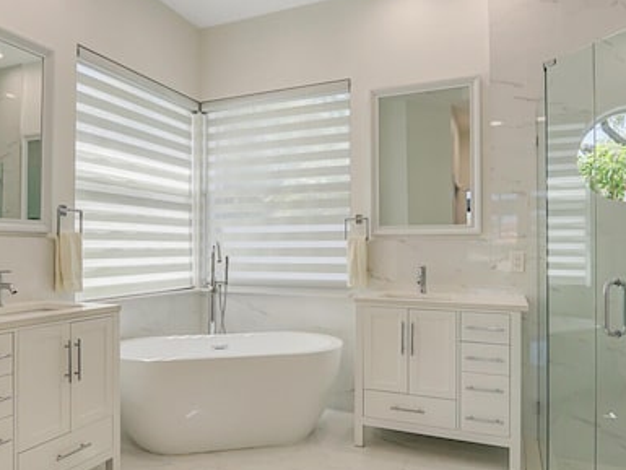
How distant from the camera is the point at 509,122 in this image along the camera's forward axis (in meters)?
3.33

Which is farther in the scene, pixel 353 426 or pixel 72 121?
pixel 353 426

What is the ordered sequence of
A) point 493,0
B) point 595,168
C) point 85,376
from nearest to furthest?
point 85,376
point 595,168
point 493,0

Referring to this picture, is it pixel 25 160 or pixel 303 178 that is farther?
pixel 303 178

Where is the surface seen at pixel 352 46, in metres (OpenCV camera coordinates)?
(0.27, -1.35, 3.70)

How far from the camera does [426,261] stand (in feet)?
11.5

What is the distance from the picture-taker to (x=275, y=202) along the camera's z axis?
3.92 meters

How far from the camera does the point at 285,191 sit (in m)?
3.90

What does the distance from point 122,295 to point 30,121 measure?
1.23 metres

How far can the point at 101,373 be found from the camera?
7.82 feet

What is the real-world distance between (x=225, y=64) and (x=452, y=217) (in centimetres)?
212

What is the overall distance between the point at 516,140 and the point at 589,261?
3.17 feet

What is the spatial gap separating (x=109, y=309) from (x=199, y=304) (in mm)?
1670

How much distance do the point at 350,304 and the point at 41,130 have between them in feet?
7.46

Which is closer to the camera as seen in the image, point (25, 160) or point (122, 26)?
point (25, 160)

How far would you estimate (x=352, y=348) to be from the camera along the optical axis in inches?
144

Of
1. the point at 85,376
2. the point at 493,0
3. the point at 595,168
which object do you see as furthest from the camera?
the point at 493,0

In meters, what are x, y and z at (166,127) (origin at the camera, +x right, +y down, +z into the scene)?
(-1.11, -0.81, 3.79)

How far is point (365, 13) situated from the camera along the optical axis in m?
3.65

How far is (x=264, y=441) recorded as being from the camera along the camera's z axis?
2947 millimetres

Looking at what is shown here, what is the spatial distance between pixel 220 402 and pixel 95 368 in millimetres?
741

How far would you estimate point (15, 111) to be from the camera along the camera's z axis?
8.41 feet

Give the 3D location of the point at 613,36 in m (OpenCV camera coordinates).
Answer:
(1.45, -0.97, 2.63)
